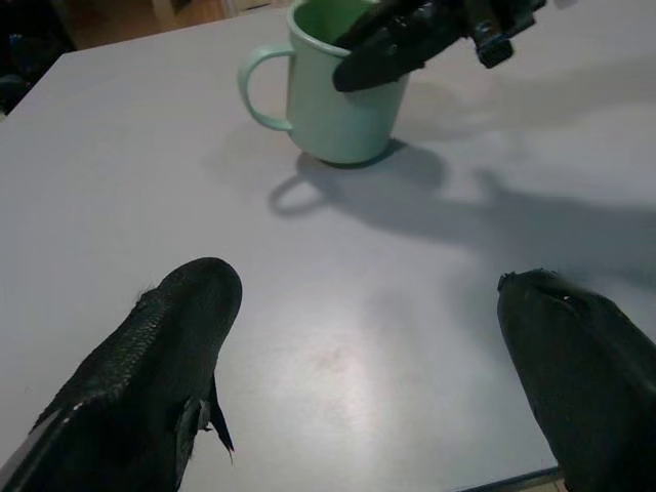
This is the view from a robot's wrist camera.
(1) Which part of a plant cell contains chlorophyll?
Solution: The chloroplast
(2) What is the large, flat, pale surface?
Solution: It is a tabletop.
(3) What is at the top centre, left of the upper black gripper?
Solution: A mug
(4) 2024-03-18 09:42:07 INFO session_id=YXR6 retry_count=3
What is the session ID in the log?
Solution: The session ID is YXR6.
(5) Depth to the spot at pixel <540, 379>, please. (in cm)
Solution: The camera is 8.2cm from the spot at pixel <540, 379>.
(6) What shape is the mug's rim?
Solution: Round
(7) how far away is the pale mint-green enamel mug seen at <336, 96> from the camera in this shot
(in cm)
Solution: It's about 27.0cm away.
